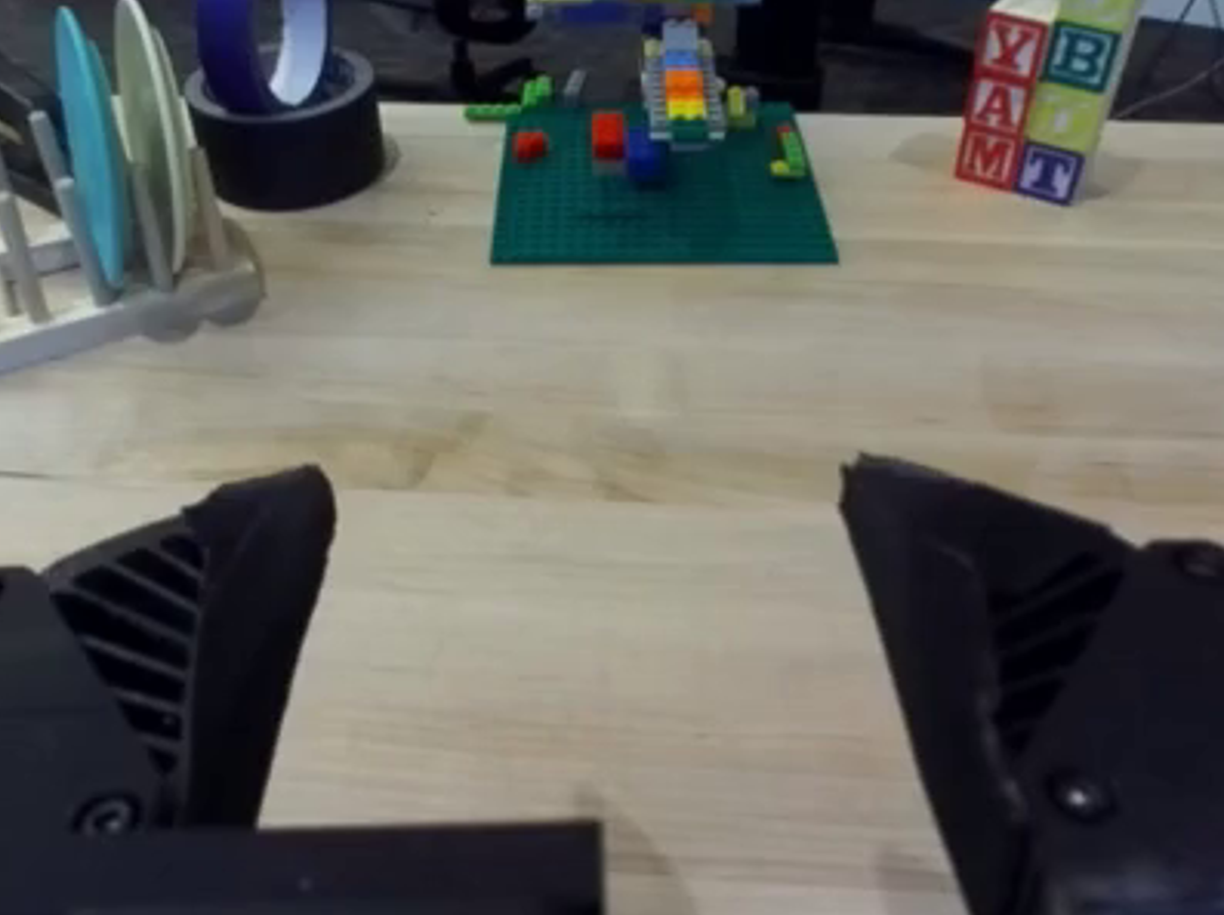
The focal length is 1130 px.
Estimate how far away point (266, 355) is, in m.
0.466
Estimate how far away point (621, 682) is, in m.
0.340
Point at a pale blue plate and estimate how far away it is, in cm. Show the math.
Pixel: (97, 167)
Opposite edges: (70, 9), (120, 282)
Span in pixels = sqrt((120 - 70)**2 + (282 - 9)**2) = 278 px
Actual span ~ 10.6 cm
Depth = focal length * actual span / span in pixels = 1130 * 10.6 / 278 = 43.1 cm
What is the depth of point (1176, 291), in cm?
49.7
